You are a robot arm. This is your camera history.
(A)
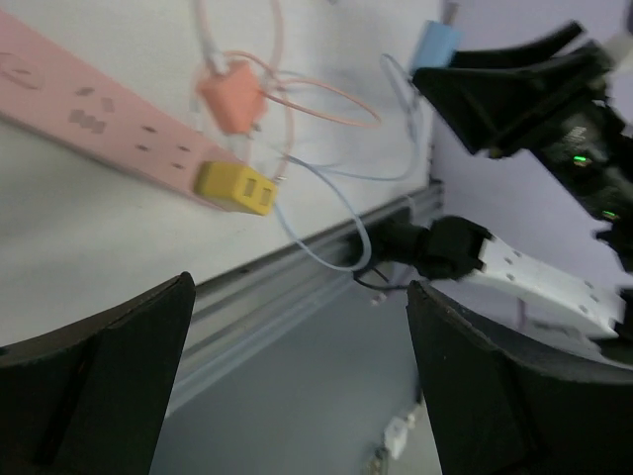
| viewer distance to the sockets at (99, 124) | 21.8 centimetres |
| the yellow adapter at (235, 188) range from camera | 25.5 centimetres |
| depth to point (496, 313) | 82.9 centimetres |
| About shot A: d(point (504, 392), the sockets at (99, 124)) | 23.4 centimetres |
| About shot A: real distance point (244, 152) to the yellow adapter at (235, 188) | 10.5 centimetres |
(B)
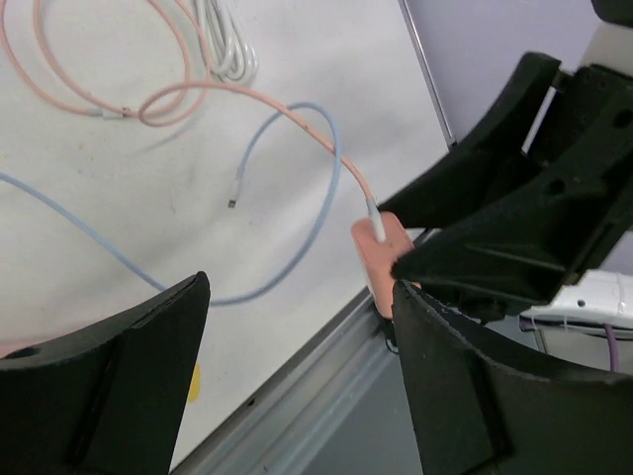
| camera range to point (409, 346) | 12.2 centimetres |
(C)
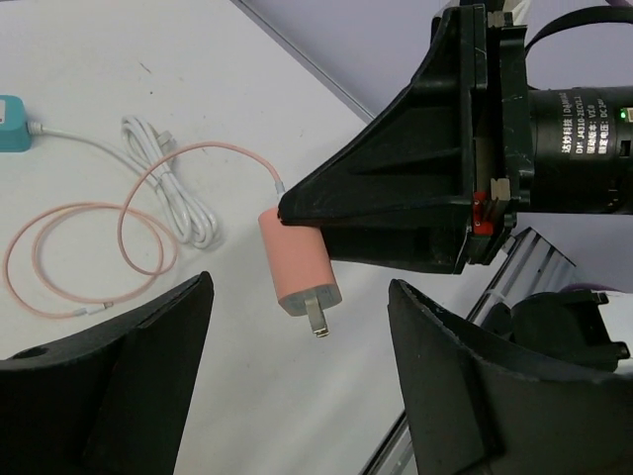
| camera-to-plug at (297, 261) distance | 16.5 centimetres |
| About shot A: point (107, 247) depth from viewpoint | 26.3 centimetres |
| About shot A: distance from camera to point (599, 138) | 28.7 centimetres |
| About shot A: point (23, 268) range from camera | 22.4 centimetres |
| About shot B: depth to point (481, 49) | 60.8 centimetres |
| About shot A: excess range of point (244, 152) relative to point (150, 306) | 23.9 centimetres |
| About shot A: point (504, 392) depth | 7.3 centimetres |
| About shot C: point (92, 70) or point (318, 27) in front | point (92, 70) |
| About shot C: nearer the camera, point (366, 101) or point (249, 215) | point (249, 215) |
